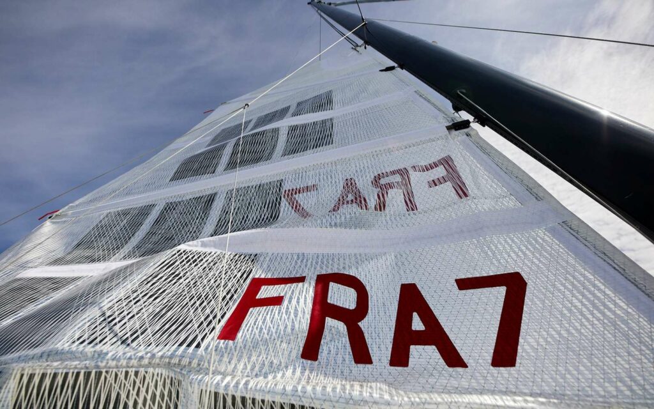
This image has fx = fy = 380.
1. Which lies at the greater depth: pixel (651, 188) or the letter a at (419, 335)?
the letter a at (419, 335)
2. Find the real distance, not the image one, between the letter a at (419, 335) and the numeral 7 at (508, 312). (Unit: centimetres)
27.3 centimeters
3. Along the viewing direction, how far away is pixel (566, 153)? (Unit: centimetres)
94.9 centimeters
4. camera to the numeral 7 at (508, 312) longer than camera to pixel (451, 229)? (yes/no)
no
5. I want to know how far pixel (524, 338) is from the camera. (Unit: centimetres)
109.9 centimeters
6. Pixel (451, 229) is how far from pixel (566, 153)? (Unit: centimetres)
65.0 centimeters
